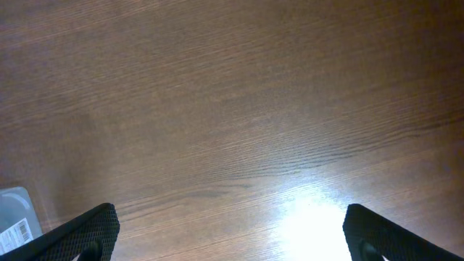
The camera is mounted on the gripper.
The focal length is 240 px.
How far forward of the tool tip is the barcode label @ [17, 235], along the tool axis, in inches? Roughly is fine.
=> Estimated 6in.
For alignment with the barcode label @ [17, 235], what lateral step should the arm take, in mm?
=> 272mm left or so.
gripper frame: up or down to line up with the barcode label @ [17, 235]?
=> Move down.
